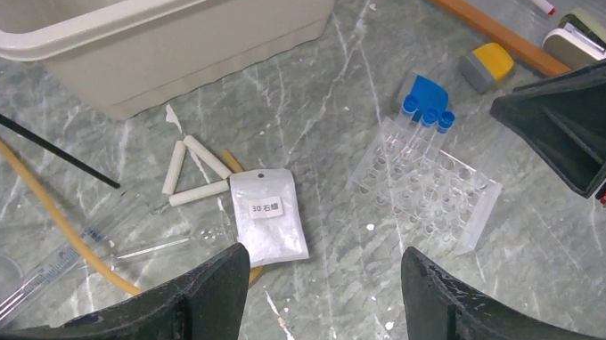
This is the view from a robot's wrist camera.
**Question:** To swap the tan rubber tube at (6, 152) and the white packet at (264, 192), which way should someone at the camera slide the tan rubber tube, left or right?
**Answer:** right

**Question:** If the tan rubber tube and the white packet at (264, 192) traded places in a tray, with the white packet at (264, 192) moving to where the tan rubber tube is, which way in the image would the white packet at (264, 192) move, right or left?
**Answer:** left

